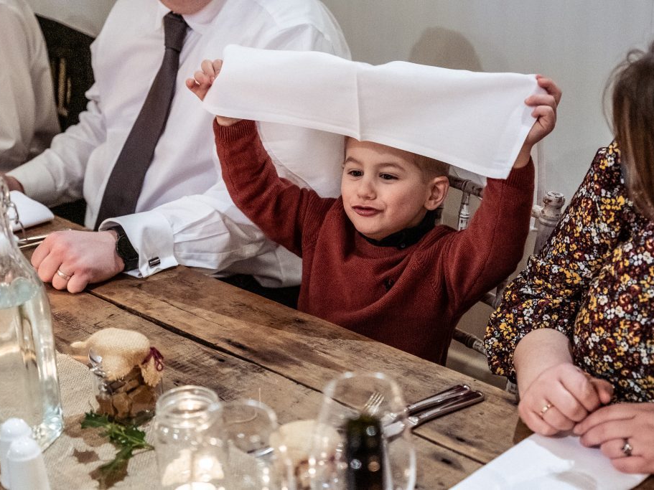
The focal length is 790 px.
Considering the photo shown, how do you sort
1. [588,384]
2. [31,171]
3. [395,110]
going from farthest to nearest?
[31,171]
[395,110]
[588,384]

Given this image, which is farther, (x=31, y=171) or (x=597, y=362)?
(x=31, y=171)

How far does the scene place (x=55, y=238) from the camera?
1.43 m

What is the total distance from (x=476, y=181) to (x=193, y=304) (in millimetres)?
594

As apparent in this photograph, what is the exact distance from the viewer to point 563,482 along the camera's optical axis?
0.86m

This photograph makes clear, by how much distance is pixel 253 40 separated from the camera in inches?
68.5

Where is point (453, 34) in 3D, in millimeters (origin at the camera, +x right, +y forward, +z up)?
(342, 2134, 571)

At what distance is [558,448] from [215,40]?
1239 millimetres

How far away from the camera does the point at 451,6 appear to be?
6.94 feet

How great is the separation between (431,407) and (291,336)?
0.28 metres

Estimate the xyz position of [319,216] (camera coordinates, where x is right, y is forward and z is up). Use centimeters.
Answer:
(-2, 159, 6)

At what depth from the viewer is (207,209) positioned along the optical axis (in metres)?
1.65

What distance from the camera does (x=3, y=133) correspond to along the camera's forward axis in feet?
7.63

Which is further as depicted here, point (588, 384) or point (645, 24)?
point (645, 24)

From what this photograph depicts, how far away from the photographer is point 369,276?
4.91 feet

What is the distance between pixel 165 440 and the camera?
2.59ft

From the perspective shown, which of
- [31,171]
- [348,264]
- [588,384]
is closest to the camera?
[588,384]

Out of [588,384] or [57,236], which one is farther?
[57,236]

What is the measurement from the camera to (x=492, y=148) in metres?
1.19

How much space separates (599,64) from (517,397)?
111cm

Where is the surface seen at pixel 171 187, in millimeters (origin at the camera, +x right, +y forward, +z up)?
(-374, 1899, 138)

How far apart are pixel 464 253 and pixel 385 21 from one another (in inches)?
44.2

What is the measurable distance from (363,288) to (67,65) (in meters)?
1.67
